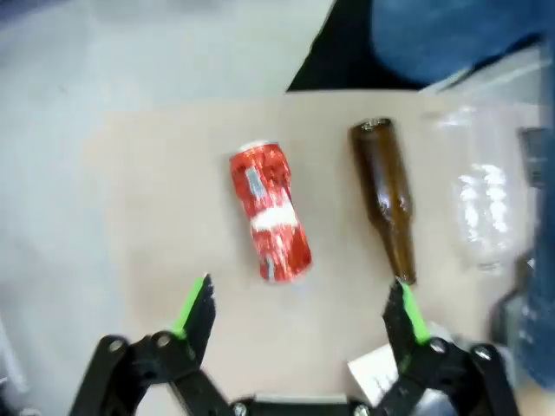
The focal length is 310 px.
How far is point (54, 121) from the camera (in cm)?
104.5
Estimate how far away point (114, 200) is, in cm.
29.6
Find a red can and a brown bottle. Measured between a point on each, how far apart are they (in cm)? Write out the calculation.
Red can: pixel (261, 173), depth: about 28.1 cm
Brown bottle: pixel (380, 168), depth: about 31.7 cm
Gap in the image plane: about 12.3 cm
Depth gap = 31.7 - 28.1 = 3.6 cm
Distance = sqrt(gap in the image plane^2 + depth gap^2) = sqrt(12.3^2 + 3.6^2) = 12.8 cm
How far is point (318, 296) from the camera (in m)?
0.344
